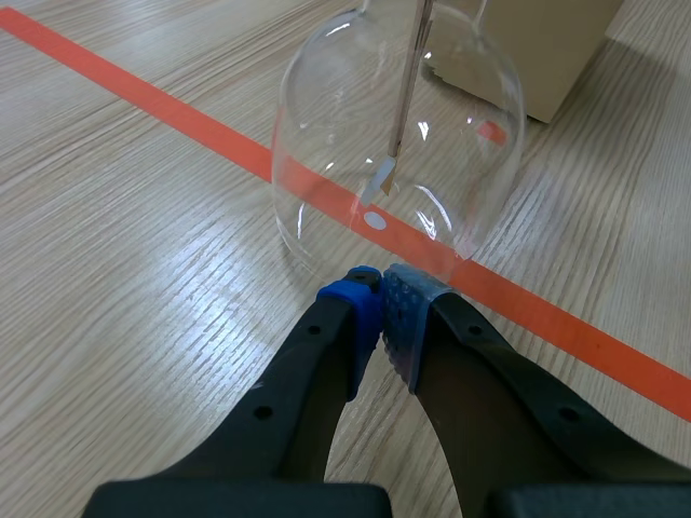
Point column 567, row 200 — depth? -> Around 0.235 metres.
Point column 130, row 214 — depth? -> Around 0.196 metres.
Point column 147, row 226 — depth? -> Around 0.193 metres.
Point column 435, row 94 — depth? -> Around 0.283 metres.
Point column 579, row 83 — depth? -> Around 0.313 metres.
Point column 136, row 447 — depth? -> Around 0.140 metres.
